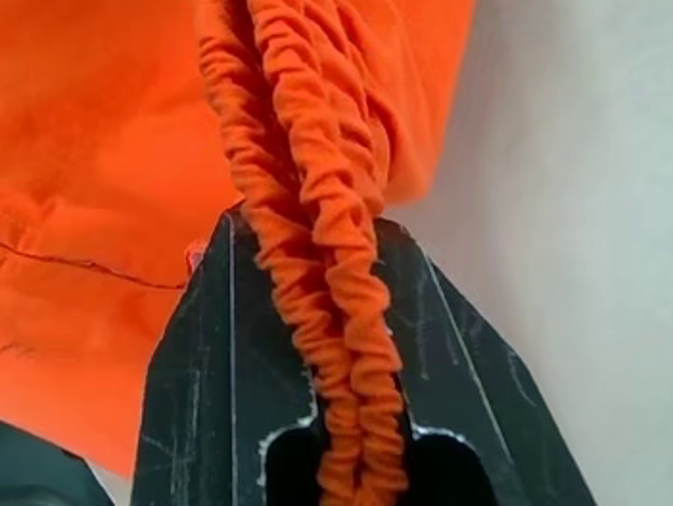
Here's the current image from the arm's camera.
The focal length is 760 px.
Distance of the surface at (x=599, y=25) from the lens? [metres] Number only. 0.215
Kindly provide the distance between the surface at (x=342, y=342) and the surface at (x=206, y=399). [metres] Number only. 0.013
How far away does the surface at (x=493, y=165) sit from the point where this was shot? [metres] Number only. 0.203
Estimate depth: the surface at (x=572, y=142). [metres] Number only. 0.203
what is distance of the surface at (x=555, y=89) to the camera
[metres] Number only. 0.209
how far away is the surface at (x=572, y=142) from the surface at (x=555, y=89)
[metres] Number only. 0.017
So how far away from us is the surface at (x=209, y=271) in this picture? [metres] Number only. 0.070
